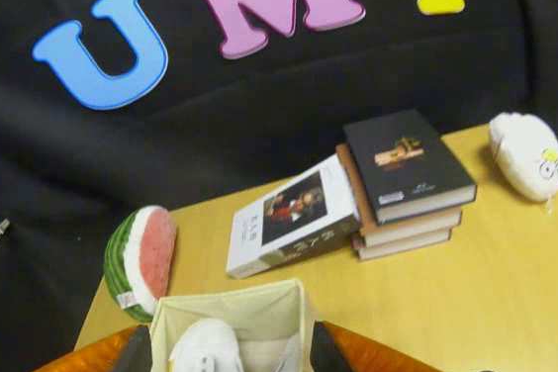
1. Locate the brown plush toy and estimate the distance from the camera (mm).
I'd need a view that shows the brown plush toy, and this one doesn't.
2. Is there a watermelon slice toy in this image?
Yes.
3. Do you have the storage box in sight?
Yes.
